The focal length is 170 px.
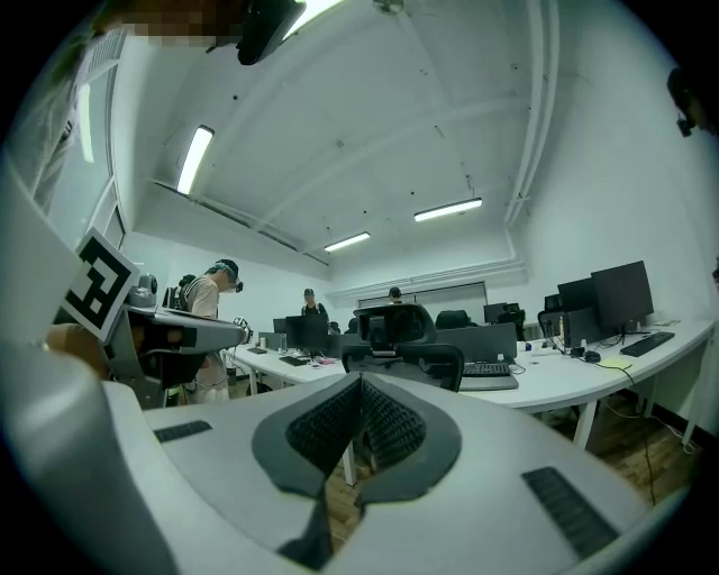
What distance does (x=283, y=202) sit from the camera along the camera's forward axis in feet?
9.510

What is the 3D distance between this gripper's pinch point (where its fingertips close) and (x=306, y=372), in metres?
1.263

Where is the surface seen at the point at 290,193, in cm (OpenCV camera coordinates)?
(-135.6, -179.9, 286.4)

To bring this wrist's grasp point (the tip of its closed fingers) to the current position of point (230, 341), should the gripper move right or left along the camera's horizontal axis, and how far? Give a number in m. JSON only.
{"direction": "left", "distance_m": 0.120}

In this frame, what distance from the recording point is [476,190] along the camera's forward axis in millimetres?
2695

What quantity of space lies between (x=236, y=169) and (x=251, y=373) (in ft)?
9.946

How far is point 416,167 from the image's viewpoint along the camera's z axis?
2.404m

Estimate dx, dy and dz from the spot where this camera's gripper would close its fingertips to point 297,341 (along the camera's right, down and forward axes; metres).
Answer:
(-0.684, 0.533, 1.610)

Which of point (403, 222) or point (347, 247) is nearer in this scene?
point (403, 222)

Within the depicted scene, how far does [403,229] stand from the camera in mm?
4204

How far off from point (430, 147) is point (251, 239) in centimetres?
414.3

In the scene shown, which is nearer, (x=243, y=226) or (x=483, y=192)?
(x=483, y=192)

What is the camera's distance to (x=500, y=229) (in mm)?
3089

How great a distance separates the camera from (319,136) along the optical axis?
183.2cm

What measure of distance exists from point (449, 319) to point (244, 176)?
380.0 centimetres

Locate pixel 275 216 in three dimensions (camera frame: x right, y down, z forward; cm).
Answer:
(-194.2, -162.6, 344.9)

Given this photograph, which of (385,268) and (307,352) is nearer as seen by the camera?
(307,352)

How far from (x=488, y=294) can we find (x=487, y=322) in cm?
80.1

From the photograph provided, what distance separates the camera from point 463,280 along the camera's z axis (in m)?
3.667

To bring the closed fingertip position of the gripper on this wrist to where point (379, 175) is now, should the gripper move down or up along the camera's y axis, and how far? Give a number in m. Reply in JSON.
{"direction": "up", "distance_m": 1.971}

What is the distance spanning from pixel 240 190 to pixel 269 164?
89.7cm

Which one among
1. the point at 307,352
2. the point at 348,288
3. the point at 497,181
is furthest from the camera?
the point at 348,288

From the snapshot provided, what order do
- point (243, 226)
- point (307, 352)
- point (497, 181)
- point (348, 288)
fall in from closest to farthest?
point (307, 352) → point (497, 181) → point (243, 226) → point (348, 288)

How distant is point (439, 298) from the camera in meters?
4.228

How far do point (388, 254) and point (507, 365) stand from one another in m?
4.103

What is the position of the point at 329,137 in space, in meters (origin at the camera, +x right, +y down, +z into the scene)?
(-0.435, -2.070, 1.866)

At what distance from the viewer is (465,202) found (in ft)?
7.846
